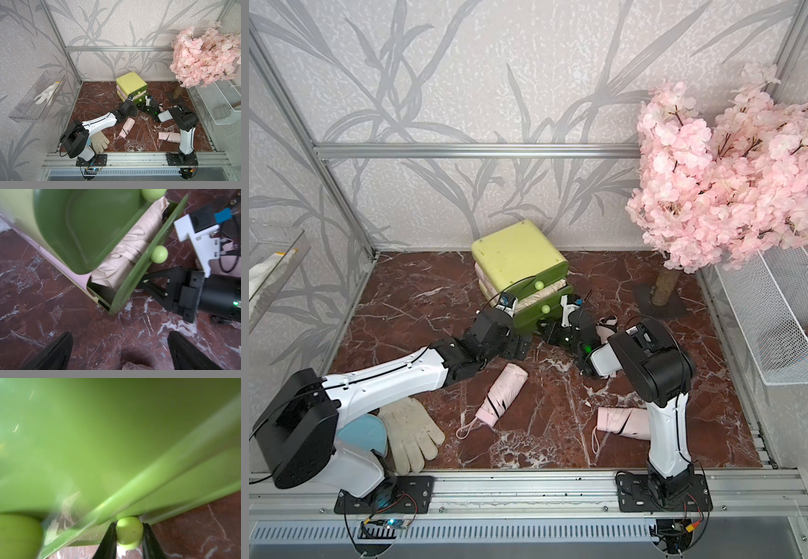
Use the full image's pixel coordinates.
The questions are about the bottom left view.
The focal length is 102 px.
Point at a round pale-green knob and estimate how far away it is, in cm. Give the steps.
Position in the image: (129, 532)
Edges: (116, 533), (143, 533)
Span in the image = 143 - 116 = 27 px
True span: about 2.1 cm
Depth = focal length * true span / span in the image = 102 * 2.1 / 27 = 7.9 cm
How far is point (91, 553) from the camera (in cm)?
17.7
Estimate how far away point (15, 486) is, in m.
0.048
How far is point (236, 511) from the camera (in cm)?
7.5
